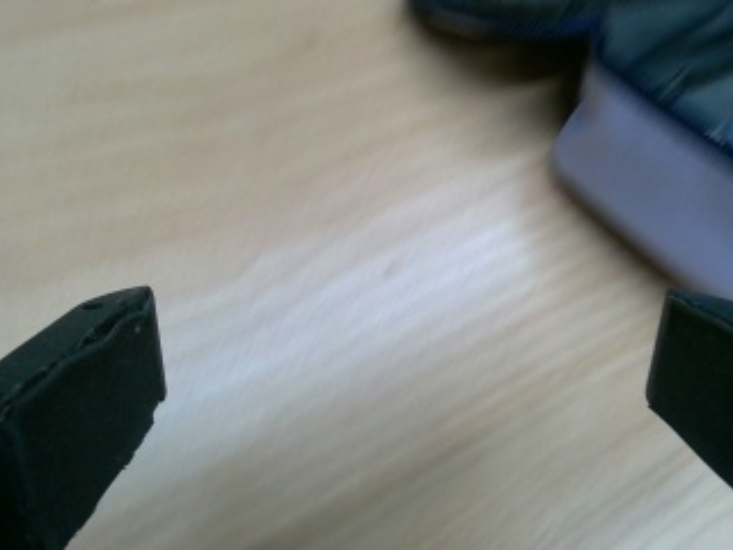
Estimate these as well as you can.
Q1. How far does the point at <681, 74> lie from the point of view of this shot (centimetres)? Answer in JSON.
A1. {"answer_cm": 20.4}

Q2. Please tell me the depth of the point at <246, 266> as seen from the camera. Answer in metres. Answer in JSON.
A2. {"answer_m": 0.151}

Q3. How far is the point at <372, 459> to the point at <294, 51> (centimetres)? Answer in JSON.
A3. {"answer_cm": 16.2}

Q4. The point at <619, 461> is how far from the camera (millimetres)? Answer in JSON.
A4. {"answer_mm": 134}

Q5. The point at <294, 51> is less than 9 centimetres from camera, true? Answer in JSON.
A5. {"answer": false}

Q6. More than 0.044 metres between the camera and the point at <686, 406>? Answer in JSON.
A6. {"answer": true}

